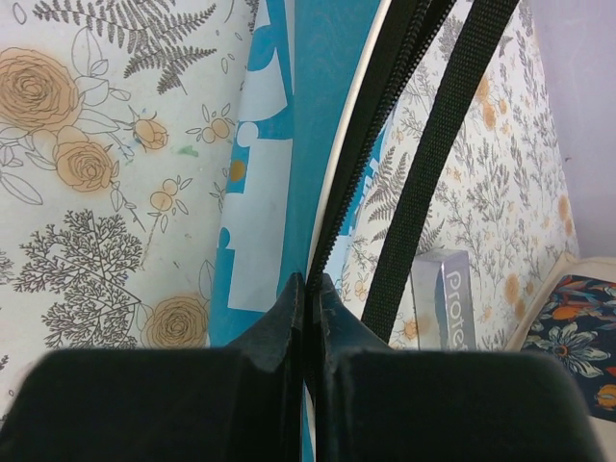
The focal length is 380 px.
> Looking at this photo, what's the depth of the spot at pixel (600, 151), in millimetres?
555 mm.
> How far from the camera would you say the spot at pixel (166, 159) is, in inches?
8.8 in.
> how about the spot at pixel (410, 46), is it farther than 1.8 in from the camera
Yes.
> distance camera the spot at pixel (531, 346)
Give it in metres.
0.461 m.
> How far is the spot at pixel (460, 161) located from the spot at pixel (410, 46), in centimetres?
33.3 cm.
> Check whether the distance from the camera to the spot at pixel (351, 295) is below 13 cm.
No.
